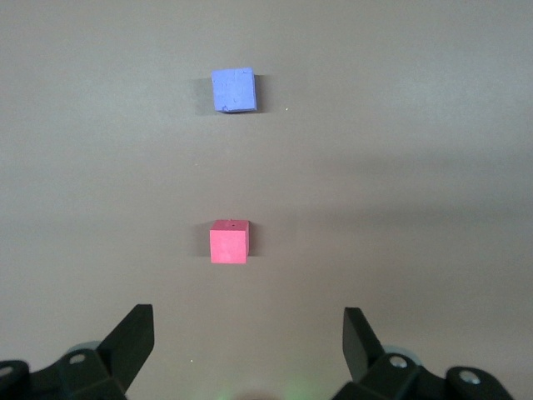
### By how much, and which way, is the purple cube at (234, 85) off to the side of the gripper? Tell me briefly.
About 1.7 inches left.

### From the wrist camera view, is the pinkish-red cube at (228, 233) on the gripper's left side? (yes/no)
yes

### Which one, up or down in the camera frame, makes the tool point straight at the purple cube at (234, 85)? Tell me briefly.
Up in the wrist-cam view.

### Depth reading at the pinkish-red cube at (228, 233)? Tell me briefly.
About 21.1 inches.

### How far away along the pointing direction is the purple cube at (234, 85) from the gripper fingertips? Tell me briefly.
About 13.2 inches along the axis.

